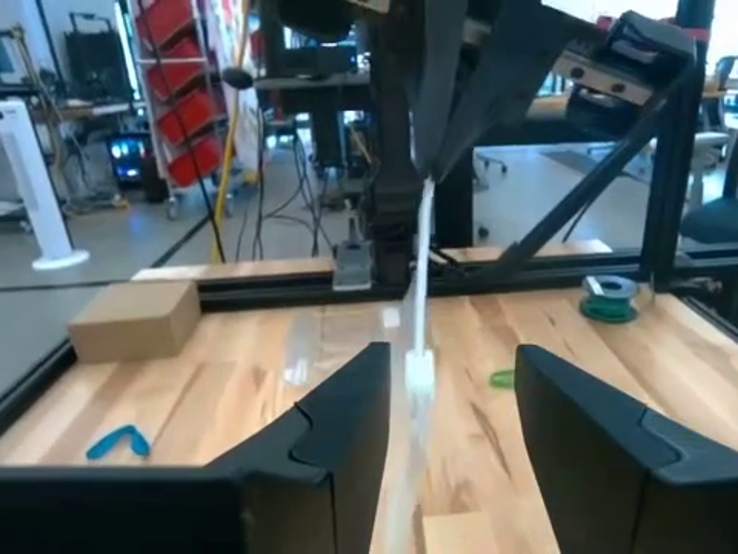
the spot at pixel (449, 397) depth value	45.9 cm
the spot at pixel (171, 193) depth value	371.6 cm
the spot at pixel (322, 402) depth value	7.5 cm
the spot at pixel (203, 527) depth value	3.6 cm
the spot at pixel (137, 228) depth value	367.0 cm
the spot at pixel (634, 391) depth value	44.1 cm
